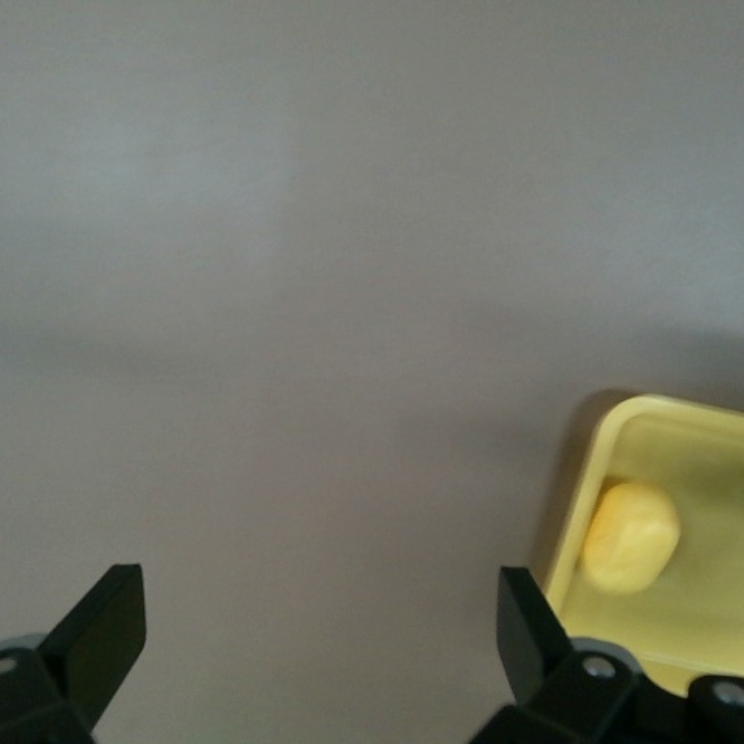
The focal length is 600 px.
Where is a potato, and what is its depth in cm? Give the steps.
Position in the image: (631, 535)
Edges: (610, 593), (653, 485)
Apparent span = sqrt((653 - 610)^2 + (593 - 485)^2) = 116 px
Actual span ≈ 9.0 cm
Distance = focal length * actual span / apparent span = 600 * 9.0 / 116 = 46.6 cm
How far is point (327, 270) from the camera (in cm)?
47.5
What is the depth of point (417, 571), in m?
0.523
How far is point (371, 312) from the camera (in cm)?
47.9
